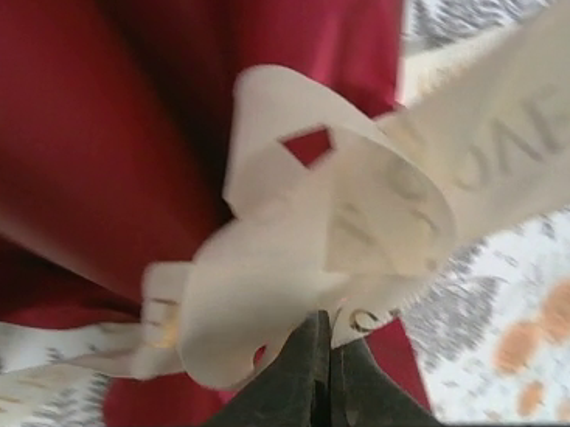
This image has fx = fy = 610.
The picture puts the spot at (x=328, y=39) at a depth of 149 mm.
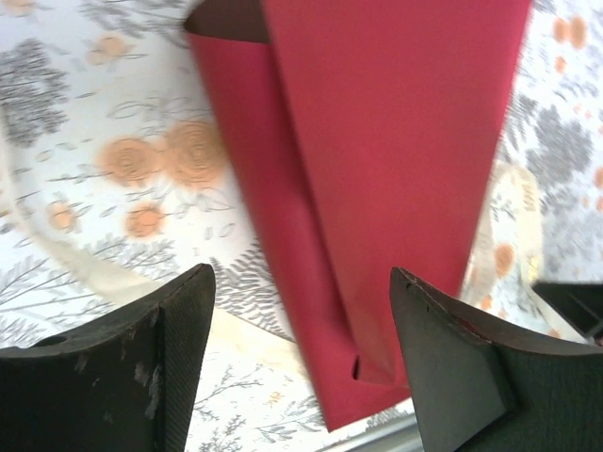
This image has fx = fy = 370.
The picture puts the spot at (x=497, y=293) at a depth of 430 mm.
